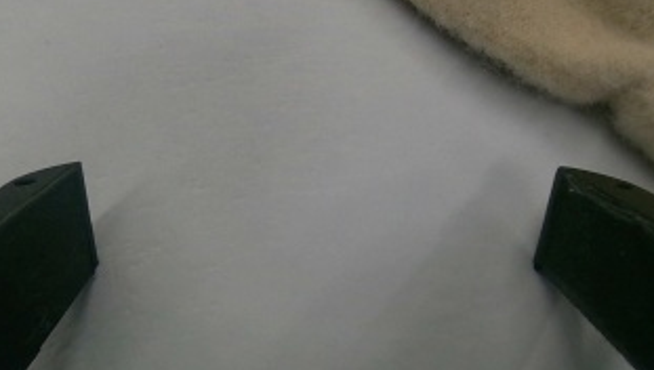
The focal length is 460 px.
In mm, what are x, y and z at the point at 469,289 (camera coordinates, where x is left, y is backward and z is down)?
(-30, -99, 22)

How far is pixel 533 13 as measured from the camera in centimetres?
12.1

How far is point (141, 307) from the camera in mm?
90

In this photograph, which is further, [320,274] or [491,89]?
[491,89]

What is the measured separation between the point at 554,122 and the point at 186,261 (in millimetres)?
96

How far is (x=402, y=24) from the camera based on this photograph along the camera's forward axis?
0.13 meters

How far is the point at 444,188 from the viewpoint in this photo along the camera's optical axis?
0.11 metres

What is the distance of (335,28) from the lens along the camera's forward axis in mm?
126

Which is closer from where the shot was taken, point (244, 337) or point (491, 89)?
point (244, 337)

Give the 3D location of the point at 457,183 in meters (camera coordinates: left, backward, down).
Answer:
(-0.030, -0.110, 0.000)

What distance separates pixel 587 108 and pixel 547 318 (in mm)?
57

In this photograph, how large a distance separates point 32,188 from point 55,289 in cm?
1.7

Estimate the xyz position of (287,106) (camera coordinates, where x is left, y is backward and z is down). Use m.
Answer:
(0.010, -0.114, -0.020)

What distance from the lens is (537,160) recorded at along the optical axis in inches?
4.51

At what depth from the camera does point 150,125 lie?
107mm

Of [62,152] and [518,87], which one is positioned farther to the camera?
[518,87]

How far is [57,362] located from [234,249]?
0.04 meters

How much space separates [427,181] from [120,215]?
0.230ft

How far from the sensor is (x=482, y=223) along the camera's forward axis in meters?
0.11

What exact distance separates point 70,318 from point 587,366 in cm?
10.4

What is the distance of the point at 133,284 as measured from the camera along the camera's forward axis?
0.299ft
